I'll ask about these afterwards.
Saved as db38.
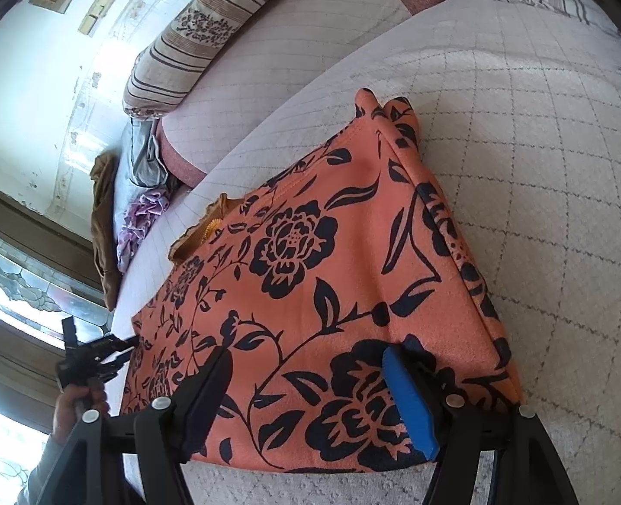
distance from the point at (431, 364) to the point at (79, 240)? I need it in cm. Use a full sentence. The distance separating the point at (431, 364) and the point at (79, 240) is roughly 161.9 cm.
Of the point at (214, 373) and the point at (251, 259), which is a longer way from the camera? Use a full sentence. In terms of distance to the camera, between the point at (214, 373) and the point at (251, 259) the larger belongs to the point at (251, 259).
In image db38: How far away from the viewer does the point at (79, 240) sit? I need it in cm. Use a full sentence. Relative to the camera, the point at (79, 240) sits at a depth of 104.6 cm.
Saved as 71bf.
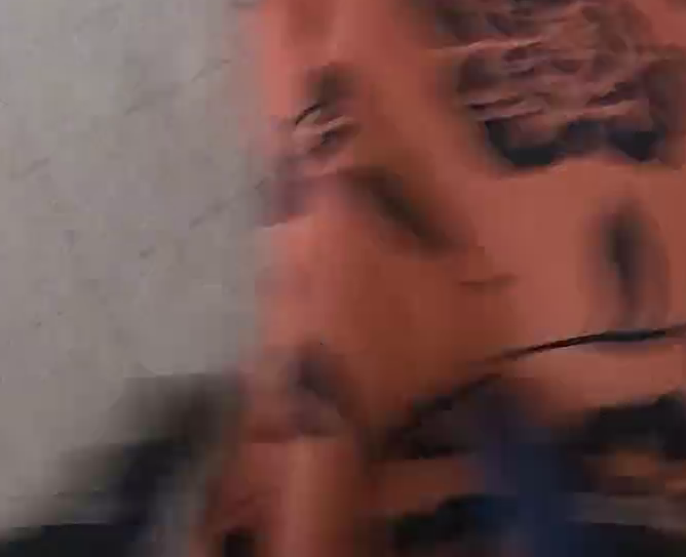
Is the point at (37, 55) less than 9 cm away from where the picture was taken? no
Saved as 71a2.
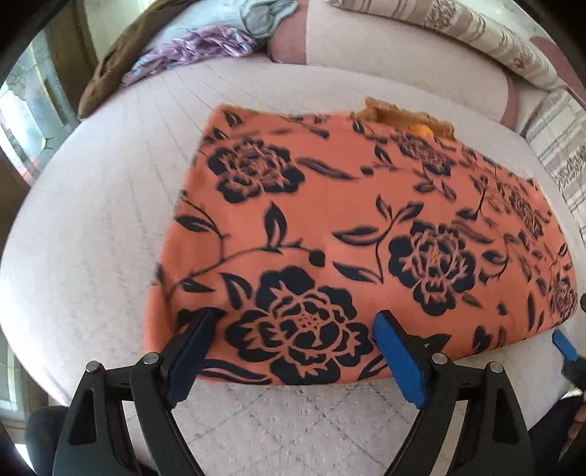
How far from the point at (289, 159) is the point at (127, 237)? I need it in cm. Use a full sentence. The Euclidean distance from the point at (127, 237) to the point at (289, 159) measures 15.9 cm.
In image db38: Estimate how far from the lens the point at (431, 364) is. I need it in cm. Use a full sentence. The camera is separated from the point at (431, 364) by 9.1 cm.
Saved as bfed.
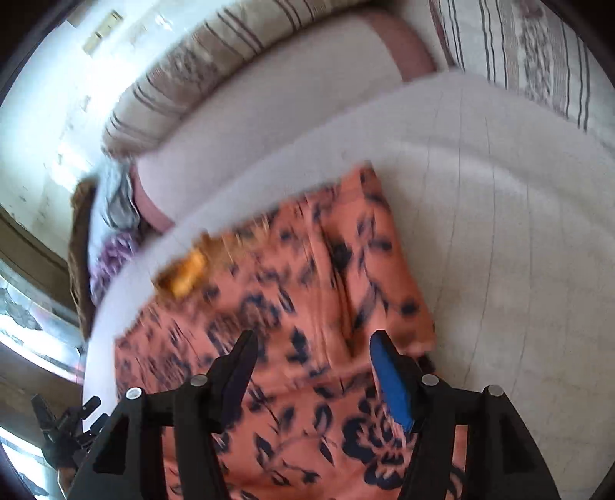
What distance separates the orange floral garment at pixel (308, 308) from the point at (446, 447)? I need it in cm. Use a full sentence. The distance from the orange floral garment at pixel (308, 308) to the point at (446, 447) is 13.9 cm.
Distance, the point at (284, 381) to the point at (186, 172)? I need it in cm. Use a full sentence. The distance separating the point at (284, 381) and the point at (186, 172) is roughly 50.1 cm.
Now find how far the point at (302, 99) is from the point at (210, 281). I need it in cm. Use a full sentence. The estimated distance from the point at (302, 99) to the point at (210, 281) is 36.8 cm.
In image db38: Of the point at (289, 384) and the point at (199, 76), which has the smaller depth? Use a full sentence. Between the point at (289, 384) and the point at (199, 76), the one closer to the camera is the point at (289, 384).
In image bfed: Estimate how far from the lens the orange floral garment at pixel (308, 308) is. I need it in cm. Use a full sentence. The orange floral garment at pixel (308, 308) lies at roughly 17.4 cm from the camera.
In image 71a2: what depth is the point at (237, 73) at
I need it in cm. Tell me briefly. The point at (237, 73) is at a depth of 35.8 cm.
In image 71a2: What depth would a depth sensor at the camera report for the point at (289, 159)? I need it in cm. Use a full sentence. The point at (289, 159) has a depth from the camera of 17.5 cm.
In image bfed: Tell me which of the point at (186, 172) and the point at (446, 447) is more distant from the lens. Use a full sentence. Of the point at (186, 172) and the point at (446, 447), the more distant from the viewpoint is the point at (186, 172).
